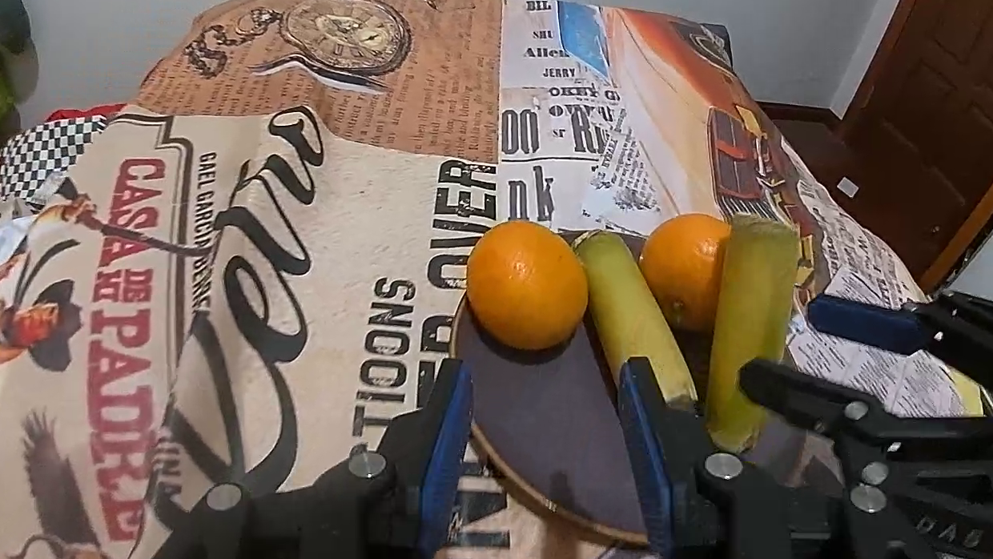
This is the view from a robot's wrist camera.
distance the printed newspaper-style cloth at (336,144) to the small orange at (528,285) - 20.1 centimeters.
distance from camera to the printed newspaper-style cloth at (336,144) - 32.6 centimeters.
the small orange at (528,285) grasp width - 5.7 centimeters.
